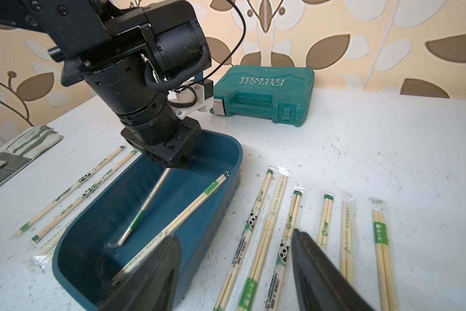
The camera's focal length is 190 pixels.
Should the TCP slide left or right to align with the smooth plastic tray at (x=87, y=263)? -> Left
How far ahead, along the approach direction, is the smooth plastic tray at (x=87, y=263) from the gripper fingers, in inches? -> Around 4 in
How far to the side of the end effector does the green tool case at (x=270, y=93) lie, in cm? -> Right: 8 cm
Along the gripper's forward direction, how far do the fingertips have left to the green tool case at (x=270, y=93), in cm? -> Around 37 cm
